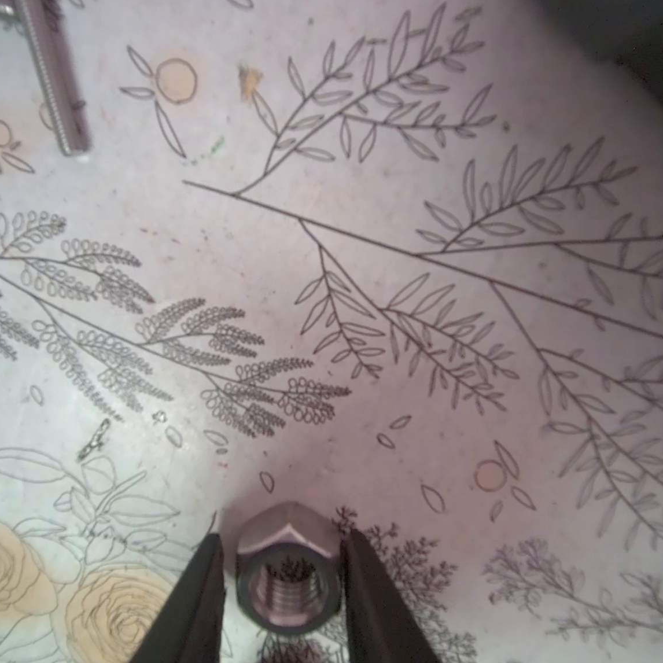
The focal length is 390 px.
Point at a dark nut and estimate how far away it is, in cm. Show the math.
Position in the image: (287, 551)
Edges: (236, 568), (339, 568)
Size in the image = 339 - 236 = 103 px
Actual size ≈ 2.4 cm
Depth = focal length * actual size / size in the image = 390 * 2.4 / 103 = 9.1 cm
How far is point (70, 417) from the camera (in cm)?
9.7
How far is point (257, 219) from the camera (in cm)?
8.6
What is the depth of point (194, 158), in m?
0.085
